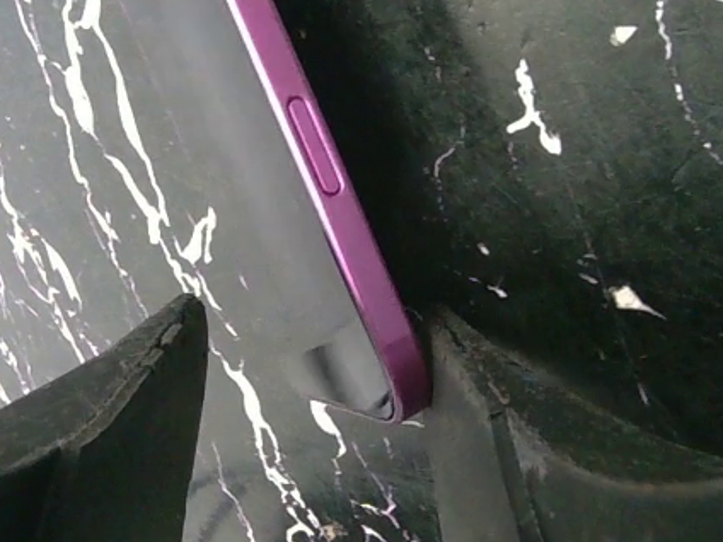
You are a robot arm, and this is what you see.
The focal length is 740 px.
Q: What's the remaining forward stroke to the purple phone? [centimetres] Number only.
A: 0.6
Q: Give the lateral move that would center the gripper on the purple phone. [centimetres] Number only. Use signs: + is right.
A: +1.1
